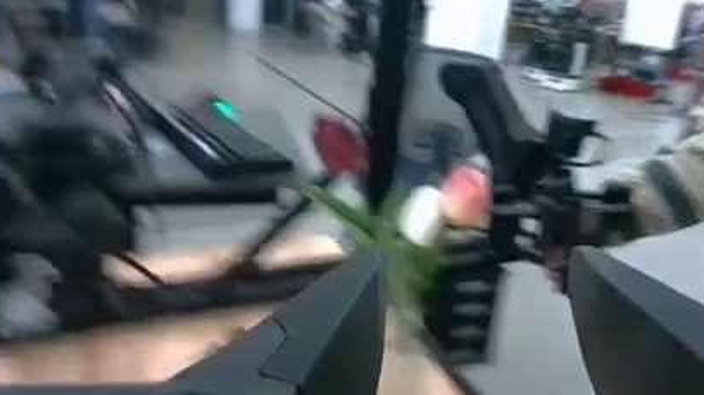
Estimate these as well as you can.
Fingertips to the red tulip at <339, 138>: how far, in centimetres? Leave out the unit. 30.7
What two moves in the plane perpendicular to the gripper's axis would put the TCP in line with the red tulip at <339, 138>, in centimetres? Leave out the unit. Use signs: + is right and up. (-7.6, -6.0)
